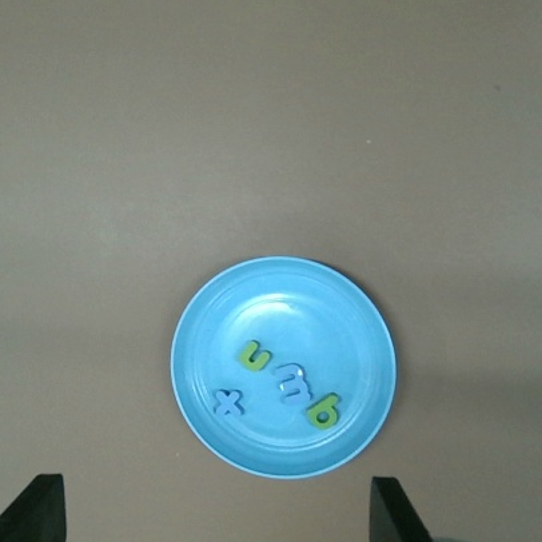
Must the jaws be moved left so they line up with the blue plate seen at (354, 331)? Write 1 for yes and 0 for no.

0

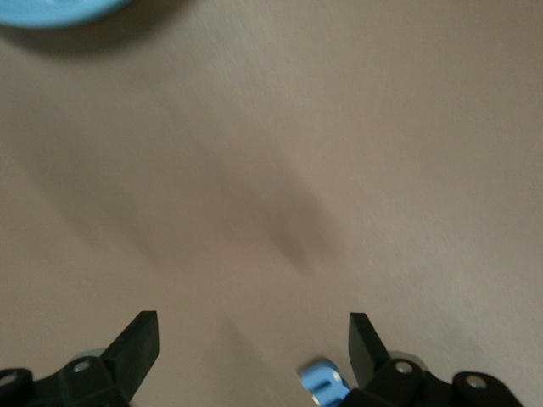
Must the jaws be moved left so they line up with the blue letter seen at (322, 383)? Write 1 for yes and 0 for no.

0

